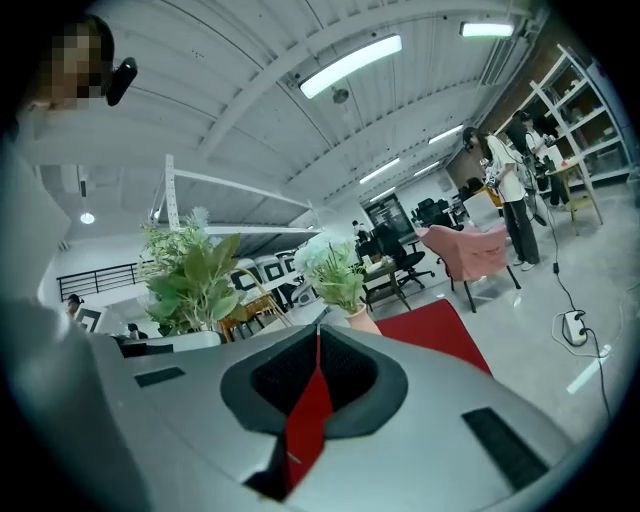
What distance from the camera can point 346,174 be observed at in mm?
3807

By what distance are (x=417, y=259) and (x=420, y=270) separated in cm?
69.2

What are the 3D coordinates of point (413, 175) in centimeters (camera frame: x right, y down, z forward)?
(336.9, -278.5, 463.7)

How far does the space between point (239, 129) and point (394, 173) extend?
500.2 centimetres

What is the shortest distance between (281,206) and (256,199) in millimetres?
429

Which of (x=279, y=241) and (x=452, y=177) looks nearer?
(x=279, y=241)

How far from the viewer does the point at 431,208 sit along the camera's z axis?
2649 mm

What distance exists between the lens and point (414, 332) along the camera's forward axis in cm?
28.8

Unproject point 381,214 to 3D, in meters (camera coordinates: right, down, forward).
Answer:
(2.271, -1.409, 5.323)

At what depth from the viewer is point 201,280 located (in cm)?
15.8

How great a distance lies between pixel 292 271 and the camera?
5.221ft

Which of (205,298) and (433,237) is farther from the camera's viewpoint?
(433,237)

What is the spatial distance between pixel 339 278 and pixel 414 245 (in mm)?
2565

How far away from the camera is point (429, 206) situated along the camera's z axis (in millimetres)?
2650

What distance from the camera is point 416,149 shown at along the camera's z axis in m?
3.561

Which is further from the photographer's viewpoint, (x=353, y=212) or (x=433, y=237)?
(x=353, y=212)

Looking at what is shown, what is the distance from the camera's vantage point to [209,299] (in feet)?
0.530

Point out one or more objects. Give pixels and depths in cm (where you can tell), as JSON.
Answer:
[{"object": "red tabletop", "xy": [431, 330], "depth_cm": 26.3}, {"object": "vase", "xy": [360, 319], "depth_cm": 24.6}, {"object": "pink armchair", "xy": [470, 244]}]
